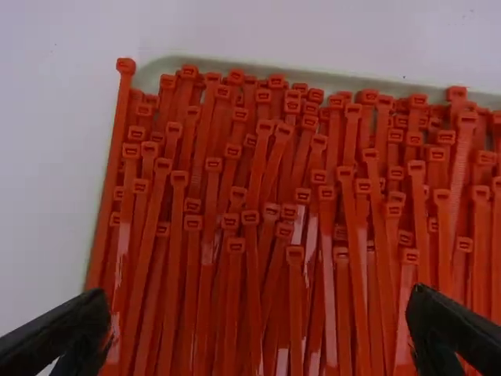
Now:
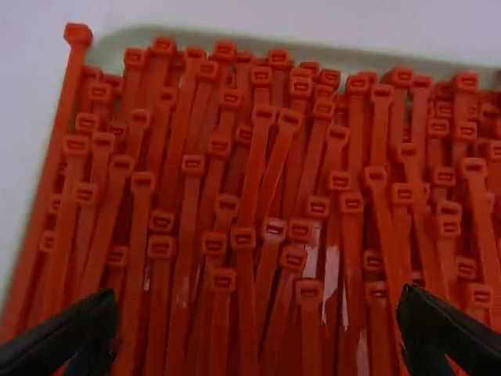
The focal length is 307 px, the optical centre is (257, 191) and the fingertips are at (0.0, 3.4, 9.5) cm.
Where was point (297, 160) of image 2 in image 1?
[289, 160]
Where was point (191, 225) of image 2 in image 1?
[213, 207]
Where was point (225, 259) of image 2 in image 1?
[237, 231]
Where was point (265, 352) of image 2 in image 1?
[265, 293]
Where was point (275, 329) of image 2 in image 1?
[271, 278]
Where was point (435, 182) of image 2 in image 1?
[389, 176]
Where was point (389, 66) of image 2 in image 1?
[361, 87]
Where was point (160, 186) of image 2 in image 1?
[190, 180]
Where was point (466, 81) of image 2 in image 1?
[417, 100]
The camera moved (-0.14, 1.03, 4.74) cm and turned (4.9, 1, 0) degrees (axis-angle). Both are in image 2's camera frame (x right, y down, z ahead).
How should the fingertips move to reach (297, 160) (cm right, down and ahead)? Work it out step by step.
Same point in image 1: (289, 160)
Lens distortion: small
Without the rotation = (289, 160) rotated by (-4.9, -1, 0) degrees = (283, 186)
Shift in y = 186 - 160 = 26 px
Pixels from centre = 186 - 191 = -5 px
Depth = (focal length · move down - pixels from centre · move ahead) / shift = (307 · 1.03 - (-5) · 4.74) / 26 = (316.21 - (-23.7)) / 26 = 339.91 / 26 = 13.1 cm
Right of the camera = (x - centre x) · depth / focal length = (297 - 257) · 13.1 / 307 = 1.7 cm
Down from the camera = (y - centre y) · depth / focal length = (160 - 191) · 13.1 / 307 = -1.3 cm
Offset = (right, down, depth) - fingertips = (1.7, -1.3, 13.1) - (0.0, 3.4, 9.5) = (1.7, -4.7, 3.6) cm
Between the fingers? no
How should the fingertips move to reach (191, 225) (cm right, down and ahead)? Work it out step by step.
Same point in image 1: (213, 207)
Lens distortion: small
Without the rotation = (213, 207) rotated by (-4.9, -1, 0) degrees = (207, 234)
Shift in x = 207 - 191 = 16 px
Pixels from centre = 207 - 257 = -50 px
Depth = (focal length · move right - pixels from centre · move ahead) / shift = (307 · (-0.14) - (-50) · 4.74) / 16 = (-42.98 - (-237)) / 16 = 194.02 / 16 = 12.1 cm
Right of the camera = (x - centre x) · depth / focal length = (191 - 257) · 12.1 / 307 = -2.6 cm
Down from the camera = (y - centre y) · depth / focal length = (225 - 191) · 12.1 / 307 = 1.3 cm
Offset = (right, down, depth) - fingertips = (-2.6, 1.3, 12.1) - (0.0, 3.4, 9.5) = (-2.6, -2.1, 2.6) cm
Between the fingers? no
